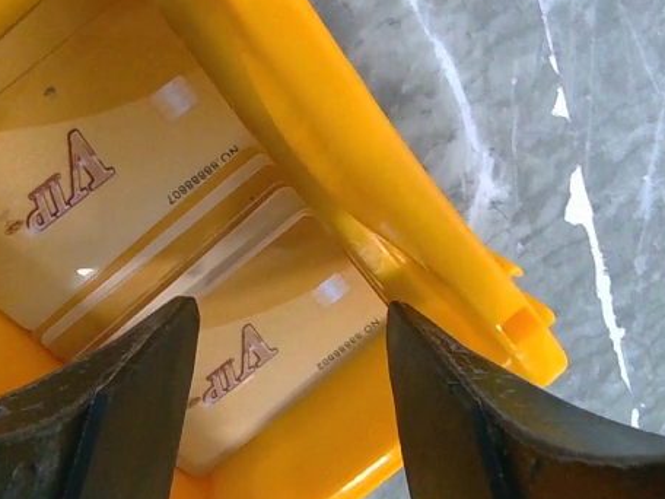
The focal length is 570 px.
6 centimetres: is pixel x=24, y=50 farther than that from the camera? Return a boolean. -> true
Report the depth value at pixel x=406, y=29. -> Estimated at 17.4 centimetres.
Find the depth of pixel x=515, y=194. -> The camera is 20.2 centimetres from pixel x=515, y=194.
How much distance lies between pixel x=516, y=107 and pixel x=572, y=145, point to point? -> 2.6 centimetres or so.
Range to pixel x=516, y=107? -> 19.2 centimetres, roughly.
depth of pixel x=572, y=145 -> Looks like 20.2 centimetres.
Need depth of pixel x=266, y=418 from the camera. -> About 19.1 centimetres from the camera.
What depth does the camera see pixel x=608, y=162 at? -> About 20.8 centimetres.
